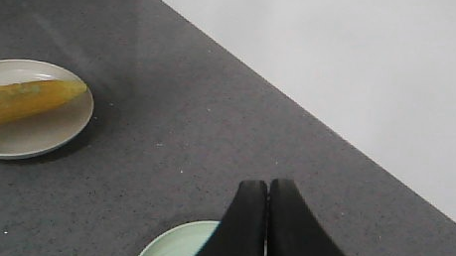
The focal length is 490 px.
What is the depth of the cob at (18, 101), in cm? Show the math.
Actual size ≈ 4.7 cm
Edges: (15, 84), (21, 118)
Apparent size = √((21 - 15)² + (118 - 84)²) = 35 px
Depth = focal length · actual size / apparent size = 490 · 4.7 / 35 = 65.8 cm
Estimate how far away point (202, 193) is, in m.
0.667
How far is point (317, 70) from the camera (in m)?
0.840
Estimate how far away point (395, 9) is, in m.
0.708
